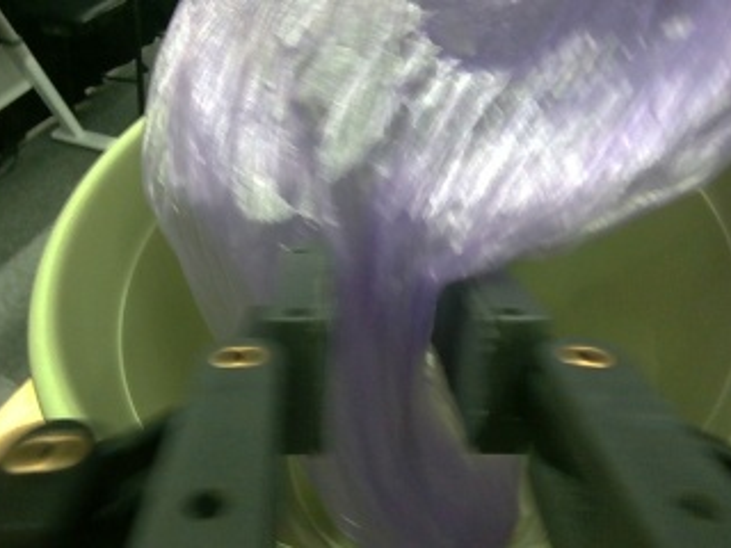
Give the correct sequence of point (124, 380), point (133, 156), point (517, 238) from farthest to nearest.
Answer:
1. point (133, 156)
2. point (124, 380)
3. point (517, 238)

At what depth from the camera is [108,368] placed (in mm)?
146

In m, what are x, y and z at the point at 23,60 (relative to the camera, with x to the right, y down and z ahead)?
(-1.150, -0.720, 1.597)

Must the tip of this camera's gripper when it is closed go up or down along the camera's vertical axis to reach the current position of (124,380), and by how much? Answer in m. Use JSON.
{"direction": "down", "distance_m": 0.027}

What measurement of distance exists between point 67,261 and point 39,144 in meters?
2.157

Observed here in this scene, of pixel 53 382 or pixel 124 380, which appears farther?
pixel 124 380

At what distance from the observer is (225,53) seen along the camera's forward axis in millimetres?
122

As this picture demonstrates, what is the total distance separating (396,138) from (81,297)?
0.357 ft

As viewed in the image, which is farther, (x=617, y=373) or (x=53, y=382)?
(x=53, y=382)

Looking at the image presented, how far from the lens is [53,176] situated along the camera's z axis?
172.5cm

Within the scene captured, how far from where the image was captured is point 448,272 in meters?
0.091

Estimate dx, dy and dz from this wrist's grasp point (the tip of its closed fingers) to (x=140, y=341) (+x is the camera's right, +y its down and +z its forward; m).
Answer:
(-0.083, 0.017, 0.054)

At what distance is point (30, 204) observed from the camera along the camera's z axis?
1.638 metres

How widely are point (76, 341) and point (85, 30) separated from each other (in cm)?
181.4

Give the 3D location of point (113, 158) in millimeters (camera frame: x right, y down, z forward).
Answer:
(-89, -41, 169)

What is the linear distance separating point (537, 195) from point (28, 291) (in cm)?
162.6

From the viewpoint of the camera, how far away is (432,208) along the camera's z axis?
0.093 m

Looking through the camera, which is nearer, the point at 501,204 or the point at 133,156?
the point at 501,204

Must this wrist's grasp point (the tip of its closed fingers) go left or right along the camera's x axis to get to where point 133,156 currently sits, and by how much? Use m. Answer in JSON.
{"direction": "left", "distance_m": 0.089}

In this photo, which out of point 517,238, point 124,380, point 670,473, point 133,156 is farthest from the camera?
point 133,156

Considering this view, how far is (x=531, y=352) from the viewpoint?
0.248 ft

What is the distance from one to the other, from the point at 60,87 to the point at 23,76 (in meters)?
0.223

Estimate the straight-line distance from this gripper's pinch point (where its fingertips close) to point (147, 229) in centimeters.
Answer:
10.9

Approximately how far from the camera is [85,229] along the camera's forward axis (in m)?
0.156

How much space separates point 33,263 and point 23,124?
0.756 meters

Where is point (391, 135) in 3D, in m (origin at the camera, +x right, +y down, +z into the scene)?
(0.005, -0.028, 0.100)

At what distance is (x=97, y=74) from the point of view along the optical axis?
198.9 centimetres
